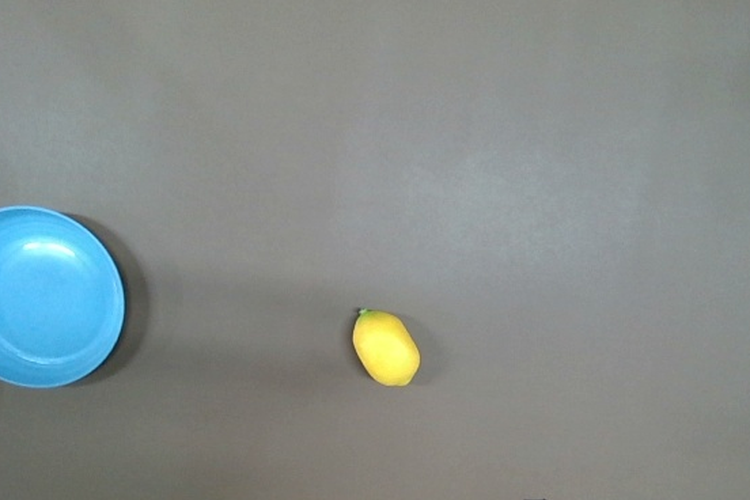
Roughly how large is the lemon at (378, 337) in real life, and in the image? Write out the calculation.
Real size ~ 9.3 cm
Opposite edges: (362, 309), (406, 383)
Size in pixels = sqrt((406 - 362)**2 + (383 - 309)**2) = 86 px
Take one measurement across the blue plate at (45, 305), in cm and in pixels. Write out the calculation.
Real size ~ 19.3 cm
Opposite edges: (45, 209), (45, 386)
Size in pixels = 386 - 209 = 177 px
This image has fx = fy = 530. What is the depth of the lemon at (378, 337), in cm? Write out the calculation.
Depth = focal length * real size / size in pixels = 530 * 9.3 / 86 = 57.3 cm
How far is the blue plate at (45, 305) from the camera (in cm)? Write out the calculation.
Depth = focal length * real size / size in pixels = 530 * 19.3 / 177 = 57.8 cm
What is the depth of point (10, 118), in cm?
55.5
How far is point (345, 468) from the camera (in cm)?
61.5
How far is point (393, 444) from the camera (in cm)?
61.2
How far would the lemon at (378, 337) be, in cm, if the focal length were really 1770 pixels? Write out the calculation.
Depth = focal length * real size / size in pixels = 1770 * 9.3 / 86 = 191.4 cm
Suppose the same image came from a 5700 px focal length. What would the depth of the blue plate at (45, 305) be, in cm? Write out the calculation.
Depth = focal length * real size / size in pixels = 5700 * 19.3 / 177 = 621.5 cm
